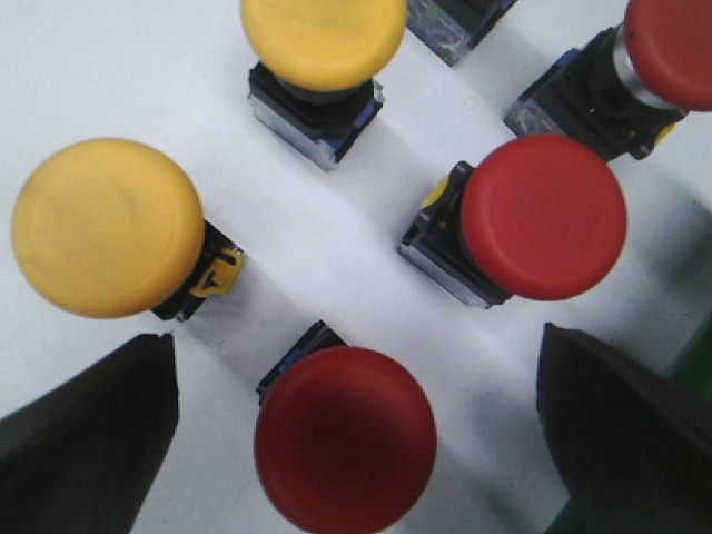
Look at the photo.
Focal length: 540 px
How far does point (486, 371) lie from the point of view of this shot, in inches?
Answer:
7.6 in
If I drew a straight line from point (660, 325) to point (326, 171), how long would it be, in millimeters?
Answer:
134 mm
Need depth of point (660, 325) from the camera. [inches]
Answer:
7.9 in
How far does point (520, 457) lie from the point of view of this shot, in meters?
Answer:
0.191 m
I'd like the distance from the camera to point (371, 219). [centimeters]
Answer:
19.5 cm
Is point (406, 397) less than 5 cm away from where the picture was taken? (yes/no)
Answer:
no
